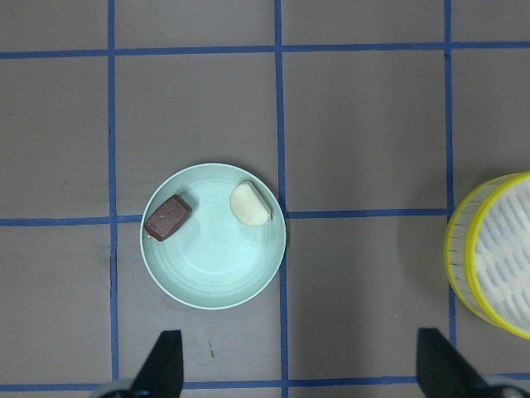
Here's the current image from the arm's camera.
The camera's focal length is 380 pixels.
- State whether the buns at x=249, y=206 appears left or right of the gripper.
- Pretty sure it's left.
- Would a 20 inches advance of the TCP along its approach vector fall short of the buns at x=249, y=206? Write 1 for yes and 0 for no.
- 0
